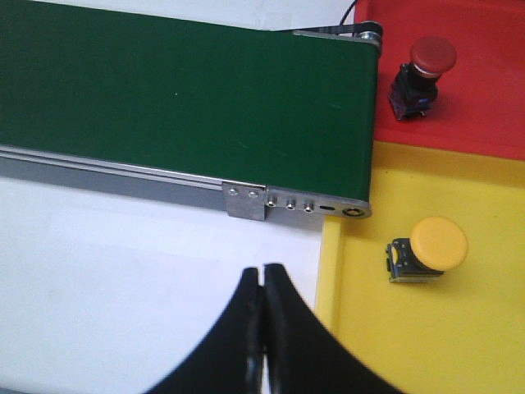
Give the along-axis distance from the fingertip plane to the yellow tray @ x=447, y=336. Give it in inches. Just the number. 6.5
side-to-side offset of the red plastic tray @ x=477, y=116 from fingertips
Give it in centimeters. right by 21.1
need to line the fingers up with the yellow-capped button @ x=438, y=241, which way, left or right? right
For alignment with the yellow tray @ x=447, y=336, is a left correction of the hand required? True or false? False
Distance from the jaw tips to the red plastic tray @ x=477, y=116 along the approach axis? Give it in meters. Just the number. 0.309
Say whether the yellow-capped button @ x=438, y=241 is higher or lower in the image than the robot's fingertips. Higher
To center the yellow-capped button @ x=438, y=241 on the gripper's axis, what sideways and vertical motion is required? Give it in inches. right by 4.6, down by 2.4
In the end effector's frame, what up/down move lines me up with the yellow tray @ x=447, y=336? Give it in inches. down by 6.0
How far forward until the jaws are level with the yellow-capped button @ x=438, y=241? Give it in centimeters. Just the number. 14.7
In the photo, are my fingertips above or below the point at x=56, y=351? Above
